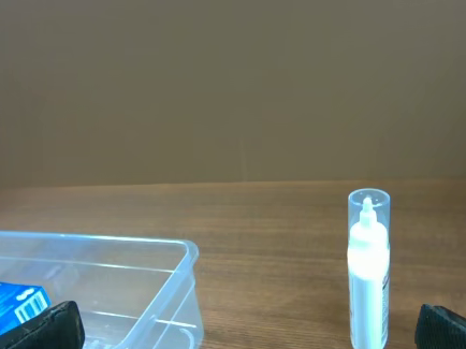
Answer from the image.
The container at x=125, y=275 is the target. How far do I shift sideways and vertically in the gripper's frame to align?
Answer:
13.5 centimetres left, 14.8 centimetres down
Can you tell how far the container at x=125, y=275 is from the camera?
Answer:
Around 34.6 centimetres
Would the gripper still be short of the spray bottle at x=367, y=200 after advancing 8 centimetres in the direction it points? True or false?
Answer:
True
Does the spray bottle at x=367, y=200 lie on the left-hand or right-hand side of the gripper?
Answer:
Right
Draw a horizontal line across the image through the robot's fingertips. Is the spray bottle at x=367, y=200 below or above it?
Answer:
Above
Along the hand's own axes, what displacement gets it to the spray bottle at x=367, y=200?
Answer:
7.7 centimetres right, 3.8 centimetres down, 15.4 centimetres forward
